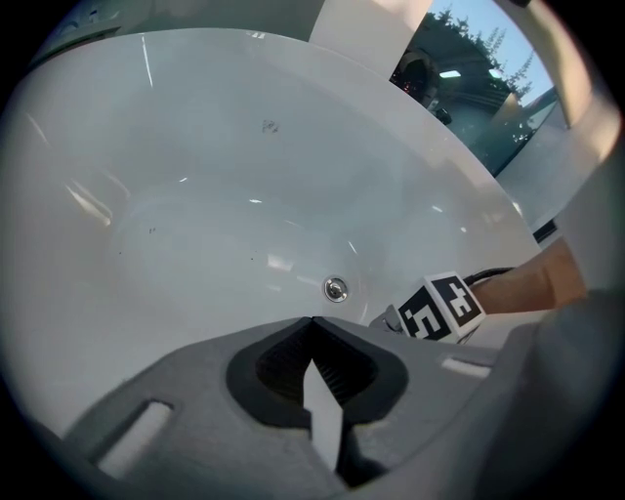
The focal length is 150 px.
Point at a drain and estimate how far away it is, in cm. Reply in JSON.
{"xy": [336, 288], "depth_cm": 41.5}
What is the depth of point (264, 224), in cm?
37.3
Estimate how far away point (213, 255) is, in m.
0.335
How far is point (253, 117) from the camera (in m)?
0.250
